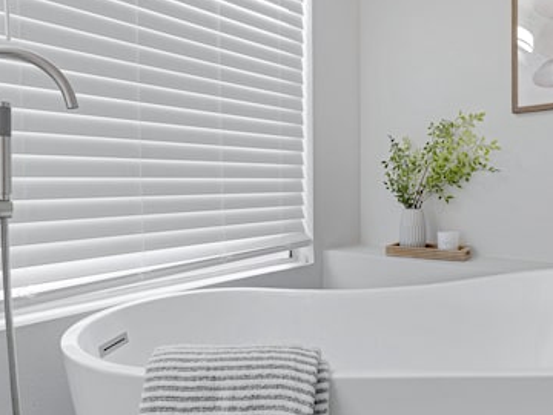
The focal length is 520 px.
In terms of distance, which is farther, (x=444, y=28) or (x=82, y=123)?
(x=444, y=28)

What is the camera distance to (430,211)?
2.28m

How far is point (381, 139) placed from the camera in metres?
2.46

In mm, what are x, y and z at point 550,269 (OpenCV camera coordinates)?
(919, 209, 1655)

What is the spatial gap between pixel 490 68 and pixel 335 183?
33.5 inches

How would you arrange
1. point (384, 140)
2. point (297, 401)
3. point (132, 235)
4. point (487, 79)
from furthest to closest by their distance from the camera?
point (384, 140) → point (487, 79) → point (132, 235) → point (297, 401)

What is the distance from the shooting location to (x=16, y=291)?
140 cm

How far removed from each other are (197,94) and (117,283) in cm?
68

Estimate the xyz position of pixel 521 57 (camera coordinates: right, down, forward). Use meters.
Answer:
(0.96, -0.59, 1.92)

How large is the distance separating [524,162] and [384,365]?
97cm

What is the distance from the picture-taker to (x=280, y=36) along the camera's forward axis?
2.16 m

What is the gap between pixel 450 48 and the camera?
2.17 metres

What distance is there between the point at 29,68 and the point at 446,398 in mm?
1276

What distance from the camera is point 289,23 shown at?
220cm

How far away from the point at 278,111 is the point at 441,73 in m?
0.75

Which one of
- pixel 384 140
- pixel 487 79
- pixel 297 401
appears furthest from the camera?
pixel 384 140

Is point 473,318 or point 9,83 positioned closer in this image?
point 9,83

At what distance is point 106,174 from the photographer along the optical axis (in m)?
1.57

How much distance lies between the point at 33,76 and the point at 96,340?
2.32 ft

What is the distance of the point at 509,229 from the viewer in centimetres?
202

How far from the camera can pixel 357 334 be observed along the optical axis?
1.76 meters

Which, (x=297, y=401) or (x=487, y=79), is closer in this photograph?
(x=297, y=401)

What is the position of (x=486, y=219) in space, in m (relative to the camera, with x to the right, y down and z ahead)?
(0.88, 0.05, 2.09)
